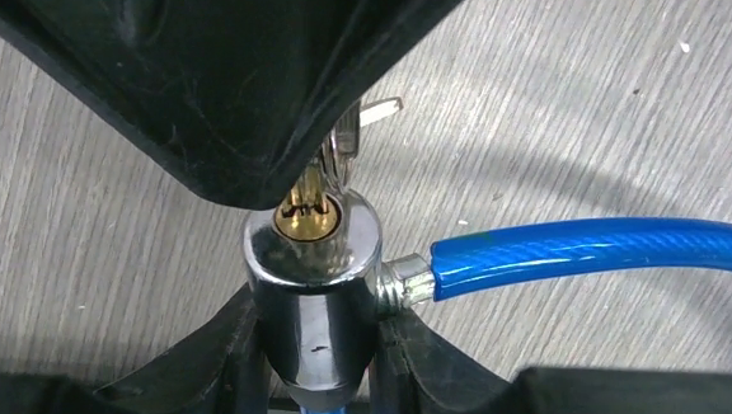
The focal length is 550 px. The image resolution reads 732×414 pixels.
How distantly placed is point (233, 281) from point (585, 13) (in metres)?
0.155

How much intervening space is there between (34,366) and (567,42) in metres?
0.231

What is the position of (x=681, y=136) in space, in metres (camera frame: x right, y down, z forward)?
(0.112, -0.025, 0.204)

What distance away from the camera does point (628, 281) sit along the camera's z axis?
21.7cm

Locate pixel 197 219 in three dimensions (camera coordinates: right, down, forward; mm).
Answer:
(-61, 4, 196)

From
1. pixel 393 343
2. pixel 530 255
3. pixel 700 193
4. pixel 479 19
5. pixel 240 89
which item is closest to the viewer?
pixel 240 89

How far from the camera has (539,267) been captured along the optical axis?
12.1cm

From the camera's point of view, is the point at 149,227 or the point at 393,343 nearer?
the point at 393,343

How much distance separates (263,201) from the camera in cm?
8.0

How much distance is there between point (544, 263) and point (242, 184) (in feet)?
0.242

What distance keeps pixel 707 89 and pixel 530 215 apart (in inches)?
2.90

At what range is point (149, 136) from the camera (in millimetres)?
65

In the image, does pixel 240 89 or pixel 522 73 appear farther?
pixel 522 73

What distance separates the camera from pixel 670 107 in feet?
0.660

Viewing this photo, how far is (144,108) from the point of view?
6.2cm

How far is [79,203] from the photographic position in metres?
0.190

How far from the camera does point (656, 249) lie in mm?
126
